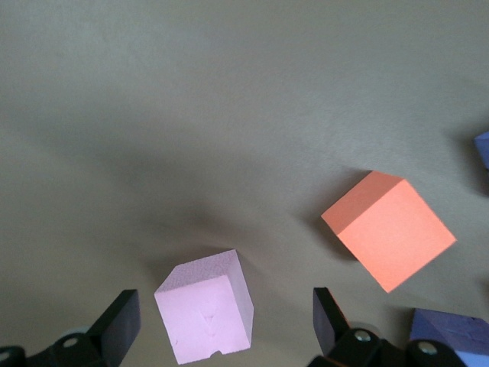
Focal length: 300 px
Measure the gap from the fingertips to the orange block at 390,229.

I'd put it at 0.125 meters.

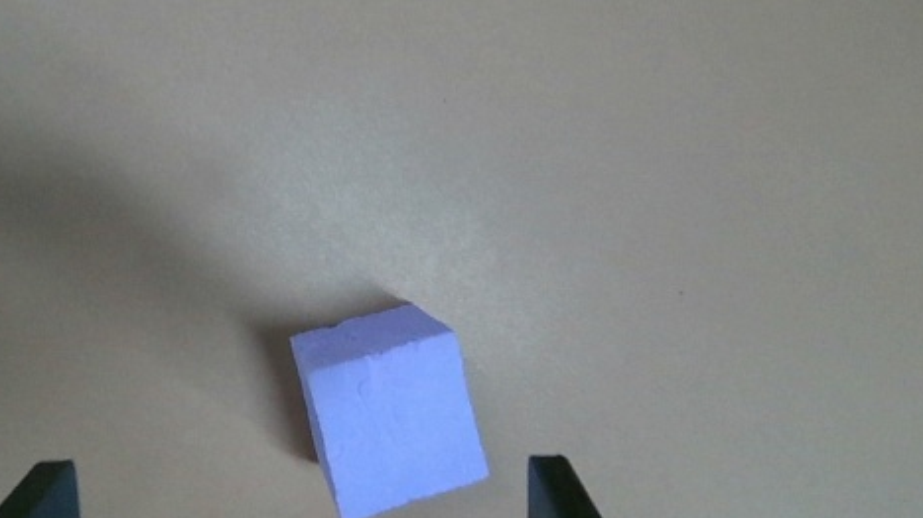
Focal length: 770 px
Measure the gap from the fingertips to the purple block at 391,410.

I'd put it at 0.125 meters.

